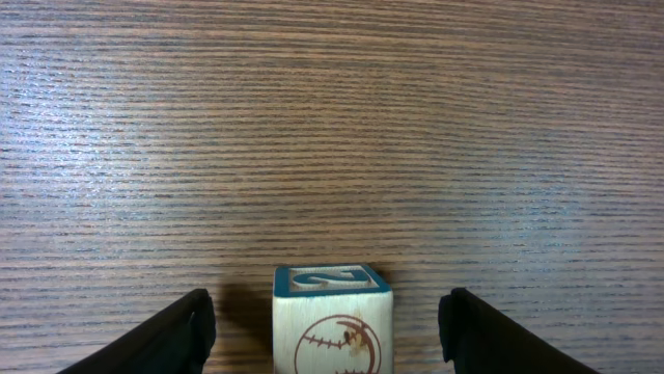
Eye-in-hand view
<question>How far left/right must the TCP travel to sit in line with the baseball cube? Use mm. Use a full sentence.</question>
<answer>The left/right gap between the gripper fingers and the baseball cube measures 1 mm right.</answer>
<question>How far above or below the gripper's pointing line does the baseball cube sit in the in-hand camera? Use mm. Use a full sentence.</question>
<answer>The vertical component of the baseball cube's offset from the gripper axis, in the wrist image, is 14 mm up.</answer>
